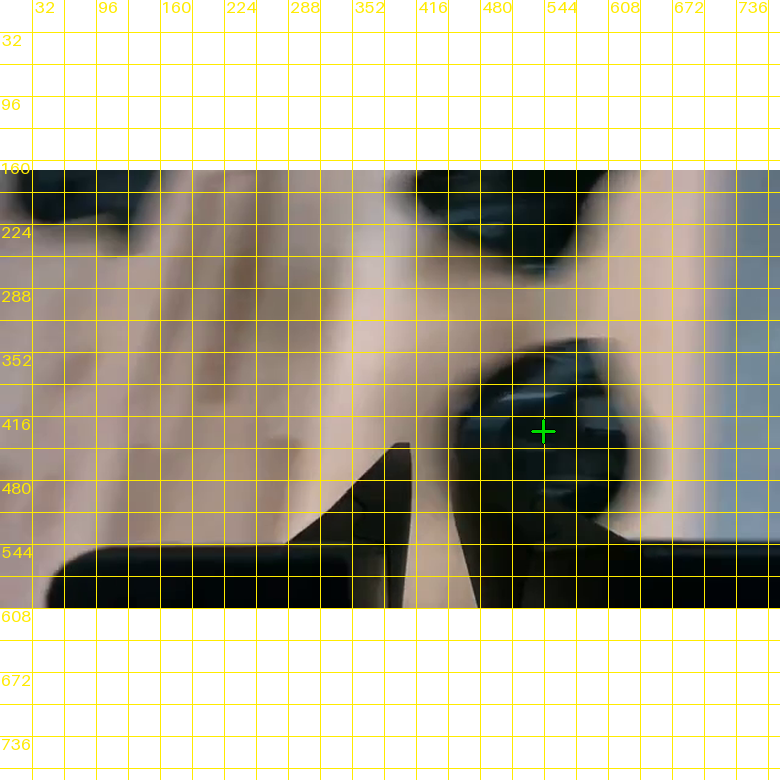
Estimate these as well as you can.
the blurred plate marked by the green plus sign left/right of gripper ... right
